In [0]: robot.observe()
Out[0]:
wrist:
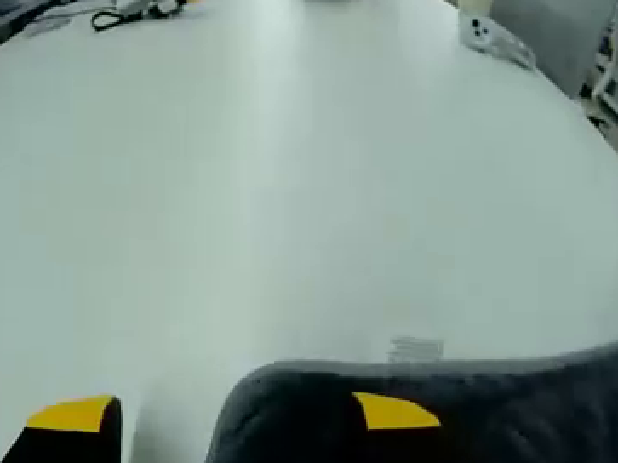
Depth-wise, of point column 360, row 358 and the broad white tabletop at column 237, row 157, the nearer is point column 360, row 358.
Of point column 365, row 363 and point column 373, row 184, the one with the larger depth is point column 373, row 184.
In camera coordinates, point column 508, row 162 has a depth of 277mm.
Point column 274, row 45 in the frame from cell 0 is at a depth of 417mm.
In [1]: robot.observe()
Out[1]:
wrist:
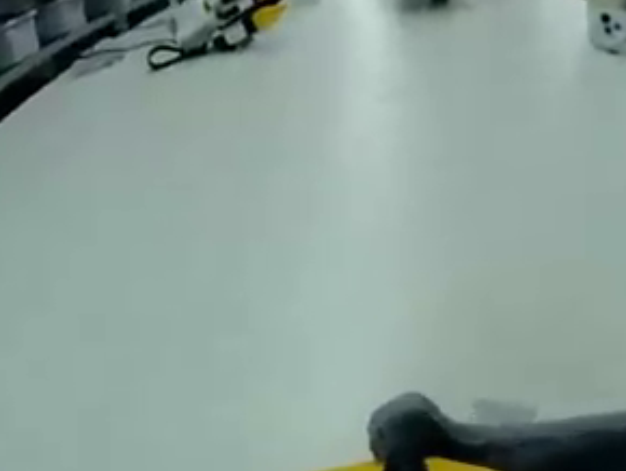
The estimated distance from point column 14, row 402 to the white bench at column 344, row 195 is 249mm.
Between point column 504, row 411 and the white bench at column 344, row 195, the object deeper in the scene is the white bench at column 344, row 195.
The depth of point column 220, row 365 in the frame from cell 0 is 149mm.
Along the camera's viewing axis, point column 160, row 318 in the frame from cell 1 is 244mm out.
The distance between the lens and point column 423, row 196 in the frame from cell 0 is 236mm.
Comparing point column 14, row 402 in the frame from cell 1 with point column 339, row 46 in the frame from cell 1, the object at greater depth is point column 339, row 46 in the frame from cell 1.
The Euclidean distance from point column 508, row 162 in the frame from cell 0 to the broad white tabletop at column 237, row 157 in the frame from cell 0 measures 228mm.
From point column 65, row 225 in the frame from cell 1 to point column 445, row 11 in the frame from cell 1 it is 651mm.
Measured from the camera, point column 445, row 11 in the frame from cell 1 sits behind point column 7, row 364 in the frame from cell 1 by 444mm.
